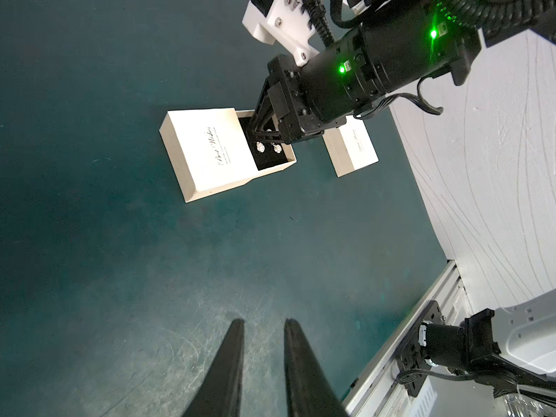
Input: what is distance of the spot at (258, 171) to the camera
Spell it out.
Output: twenty-six centimetres
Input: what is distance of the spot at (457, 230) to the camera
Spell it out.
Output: sixty-four centimetres
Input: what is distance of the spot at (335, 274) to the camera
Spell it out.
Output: thirty-five centimetres
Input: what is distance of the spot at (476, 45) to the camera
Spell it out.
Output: fourteen centimetres
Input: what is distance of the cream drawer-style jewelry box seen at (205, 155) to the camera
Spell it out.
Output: twenty-two centimetres
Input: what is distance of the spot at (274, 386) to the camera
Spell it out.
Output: twenty-five centimetres
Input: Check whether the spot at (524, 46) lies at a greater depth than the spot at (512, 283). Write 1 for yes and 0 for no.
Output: 0
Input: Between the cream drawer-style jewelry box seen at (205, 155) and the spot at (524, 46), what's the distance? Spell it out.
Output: sixty-seven centimetres
